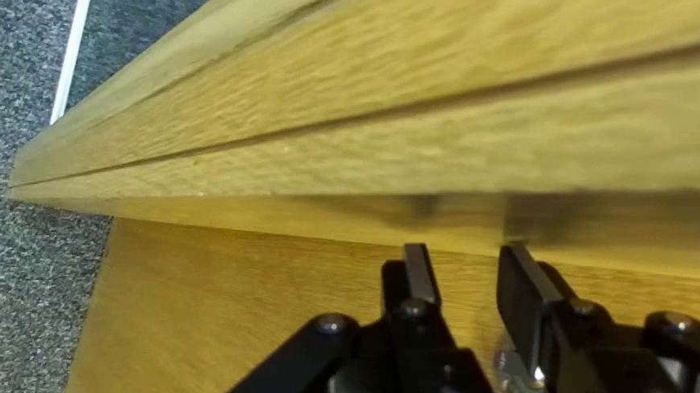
**Question:** Tell me how far it is between the surface at column 102, row 260 and the surface at column 549, row 51. (in cm)
**Answer:** 110.4 cm

**Question:** Tell me how far it is between the surface at column 99, row 165 and the surface at column 156, row 105. (in cm)
**Answer:** 11.4 cm

**Question:** Tell me how far it is between the surface at column 16, row 27 and the surface at column 526, row 67. (in cm)
**Answer:** 111.8 cm

**Question:** Report the depth value at the surface at column 99, row 165. (in cm)
**Answer:** 36.8 cm

**Question:** What distance separates the surface at column 16, row 27 from the camera in cm?
**Answer:** 100.8 cm

**Question:** Has the surface at column 102, row 260 got more than 300 cm of space between it and the camera? True or false?
**Answer:** false

